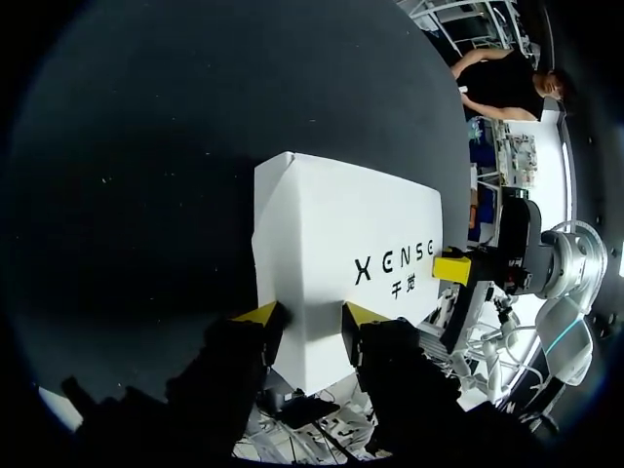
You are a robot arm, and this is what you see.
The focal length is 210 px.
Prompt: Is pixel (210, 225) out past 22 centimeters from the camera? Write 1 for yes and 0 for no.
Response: 0

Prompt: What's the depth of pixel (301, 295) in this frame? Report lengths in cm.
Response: Around 9.6 centimeters.

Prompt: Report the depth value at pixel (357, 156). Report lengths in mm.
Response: Around 177 millimeters.

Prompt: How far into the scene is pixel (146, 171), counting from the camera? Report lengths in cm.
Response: Around 8.5 centimeters.

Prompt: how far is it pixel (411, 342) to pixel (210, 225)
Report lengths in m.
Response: Around 0.120 meters.

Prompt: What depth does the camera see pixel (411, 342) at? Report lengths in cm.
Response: Around 6.5 centimeters.

